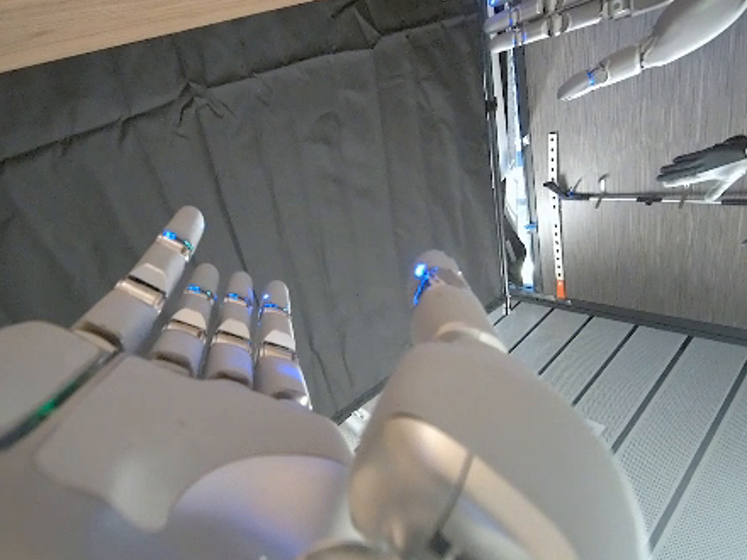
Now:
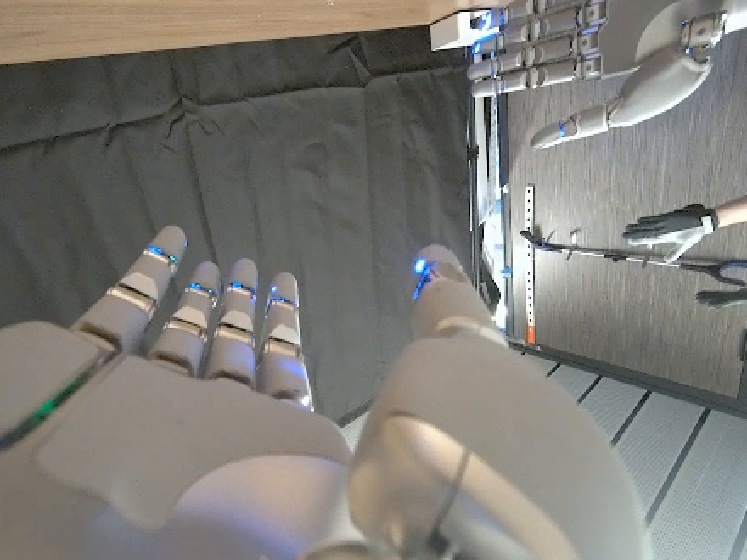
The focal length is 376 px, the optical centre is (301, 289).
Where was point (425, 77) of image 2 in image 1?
[436, 29]
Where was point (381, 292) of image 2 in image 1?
[403, 260]
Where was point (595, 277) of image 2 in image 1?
[626, 223]
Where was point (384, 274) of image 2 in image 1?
[405, 241]
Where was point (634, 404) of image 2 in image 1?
[674, 351]
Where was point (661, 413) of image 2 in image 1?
[704, 358]
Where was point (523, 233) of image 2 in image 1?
[547, 184]
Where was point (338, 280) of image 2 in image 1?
[359, 252]
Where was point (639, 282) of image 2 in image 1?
[675, 224]
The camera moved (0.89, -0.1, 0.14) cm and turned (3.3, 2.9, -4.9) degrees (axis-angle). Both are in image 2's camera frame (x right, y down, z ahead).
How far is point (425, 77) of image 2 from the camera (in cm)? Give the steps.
In image 1: (436, 29)
Lens distortion: small, but non-square pixels can throw off triangulation
Depth by eye ≈ 90.1 cm
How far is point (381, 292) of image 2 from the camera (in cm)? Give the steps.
In image 1: (403, 260)
Lens distortion: small
Without the rotation = (403, 260) rotated by (-3.3, -2.9, 4.9) degrees = (384, 290)
Parallax in x = 384 − 381 = 3 px, too small to triangulate
Depth by eye ≈ 100.3 cm
